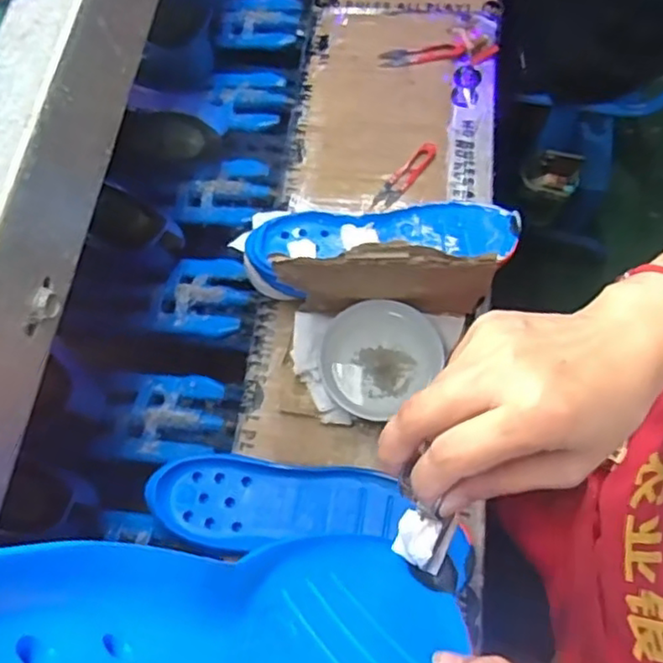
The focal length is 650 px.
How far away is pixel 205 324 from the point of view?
0.71 m

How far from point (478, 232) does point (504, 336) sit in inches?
14.48

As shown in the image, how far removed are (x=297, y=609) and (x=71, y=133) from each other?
26.5cm

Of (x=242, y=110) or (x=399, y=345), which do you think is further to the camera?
(x=242, y=110)

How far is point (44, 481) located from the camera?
58.6cm

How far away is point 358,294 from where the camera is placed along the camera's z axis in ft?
1.90

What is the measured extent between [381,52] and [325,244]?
1.025 feet

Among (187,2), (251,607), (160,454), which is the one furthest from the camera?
(187,2)

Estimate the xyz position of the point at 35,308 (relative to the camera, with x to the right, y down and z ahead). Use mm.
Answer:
(-150, -13, 331)

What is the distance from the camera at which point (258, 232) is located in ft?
2.02

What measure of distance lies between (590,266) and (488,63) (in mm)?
719

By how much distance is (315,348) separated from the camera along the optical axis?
2.045ft

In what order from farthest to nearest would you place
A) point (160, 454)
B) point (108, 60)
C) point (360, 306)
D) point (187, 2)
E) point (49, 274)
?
point (187, 2), point (160, 454), point (360, 306), point (108, 60), point (49, 274)

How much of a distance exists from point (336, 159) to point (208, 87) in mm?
222

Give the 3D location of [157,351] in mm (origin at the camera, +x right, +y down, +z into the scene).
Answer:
(-226, 23, 851)

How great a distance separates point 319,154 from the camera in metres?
0.73

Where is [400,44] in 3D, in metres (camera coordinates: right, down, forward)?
(0.086, -0.356, 0.778)

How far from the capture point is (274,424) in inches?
24.54

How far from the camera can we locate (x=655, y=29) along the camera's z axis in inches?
34.54

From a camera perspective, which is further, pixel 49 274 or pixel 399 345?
pixel 399 345

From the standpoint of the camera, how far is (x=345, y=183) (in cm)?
71.7

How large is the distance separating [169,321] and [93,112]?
1.249 feet
